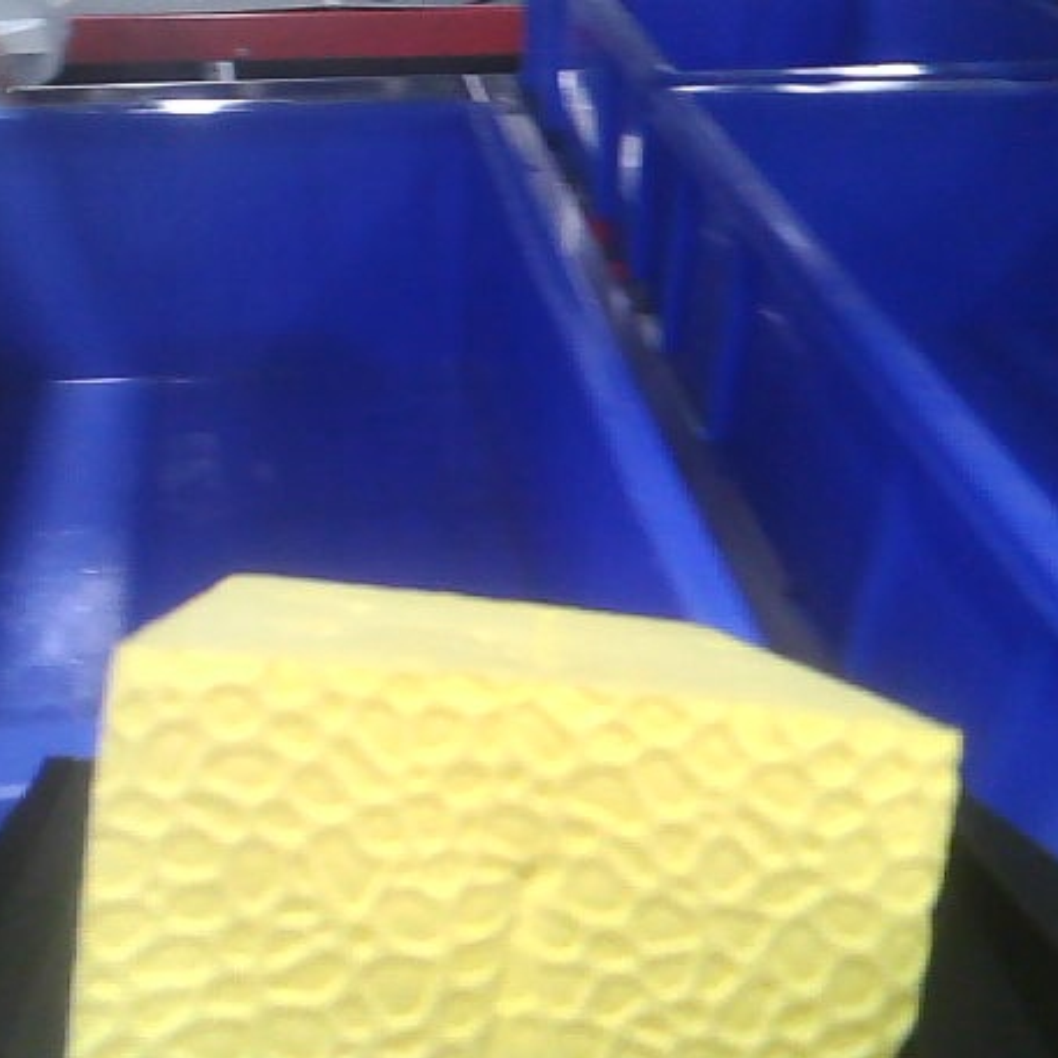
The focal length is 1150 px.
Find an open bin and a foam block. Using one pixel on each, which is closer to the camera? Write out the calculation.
Open bin: at (314, 258), depth ~ 70.5 cm
Foam block: at (509, 871), depth ~ 7.9 cm
Depths: 7.9 < 70.5
Closer: foam block
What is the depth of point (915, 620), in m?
0.45
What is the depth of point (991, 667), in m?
0.39
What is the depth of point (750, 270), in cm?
57.5
